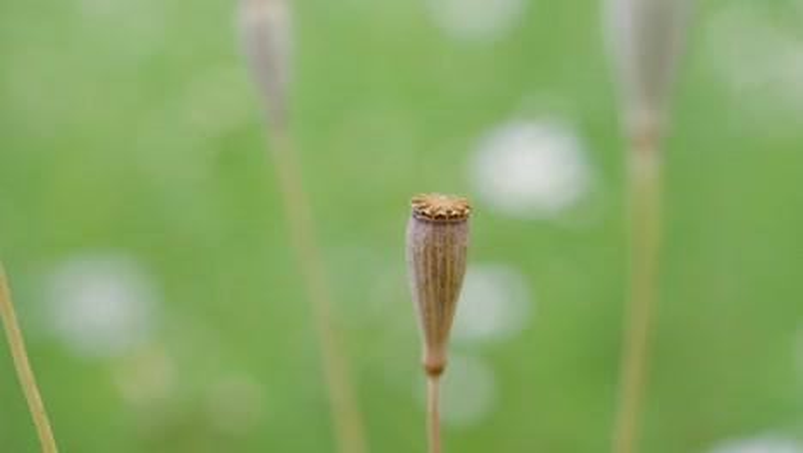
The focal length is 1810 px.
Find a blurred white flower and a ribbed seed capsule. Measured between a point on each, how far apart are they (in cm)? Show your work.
Blurred white flower: at (531, 169), depth ≈ 52.6 cm
Ribbed seed capsule: at (436, 268), depth ≈ 20.3 cm
Offset in the image plane ≈ 4.0 cm
Depth offset = 52.6 - 20.3 = 32.3 cm
Distance = √(offset in the image plane² + depth offset²) = √(4.0² + 32.3²) = 32.5 cm
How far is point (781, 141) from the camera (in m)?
0.587
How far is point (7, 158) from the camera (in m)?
0.628
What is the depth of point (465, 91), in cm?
63.3
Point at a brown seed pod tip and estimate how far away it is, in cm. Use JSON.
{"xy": [440, 208], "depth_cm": 19.9}
